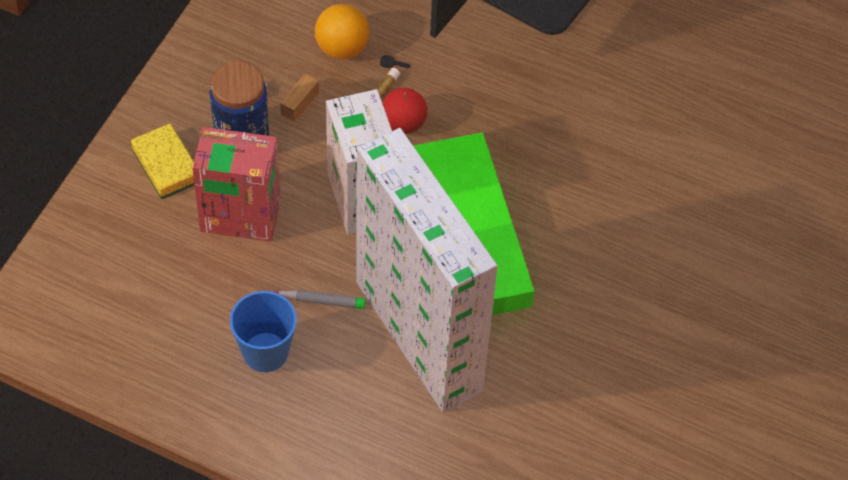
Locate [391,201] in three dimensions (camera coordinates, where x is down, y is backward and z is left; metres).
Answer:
(-0.043, -2.259, 0.037)

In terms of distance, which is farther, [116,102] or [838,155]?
[116,102]

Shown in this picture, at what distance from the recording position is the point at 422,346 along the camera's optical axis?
7.874ft

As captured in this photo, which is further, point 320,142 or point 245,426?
point 320,142

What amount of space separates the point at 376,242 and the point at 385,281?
0.201 ft

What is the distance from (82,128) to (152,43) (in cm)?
23.0

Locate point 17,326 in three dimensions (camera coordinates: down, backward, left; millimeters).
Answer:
(108, -2493, 505)

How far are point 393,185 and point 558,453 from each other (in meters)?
0.41

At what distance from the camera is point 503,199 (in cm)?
256.7

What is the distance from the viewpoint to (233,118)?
255.0cm

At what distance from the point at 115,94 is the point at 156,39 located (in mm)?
147

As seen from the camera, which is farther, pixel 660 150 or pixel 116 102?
pixel 116 102

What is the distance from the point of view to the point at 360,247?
2.45 m

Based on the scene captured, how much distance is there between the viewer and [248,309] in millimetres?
2448

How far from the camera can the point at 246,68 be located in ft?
8.38

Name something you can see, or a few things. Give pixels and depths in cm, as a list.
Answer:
- box (423, 269): 226.2 cm
- cup (263, 329): 248.8 cm

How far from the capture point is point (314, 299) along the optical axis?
251.3cm

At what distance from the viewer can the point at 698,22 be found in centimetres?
278.2
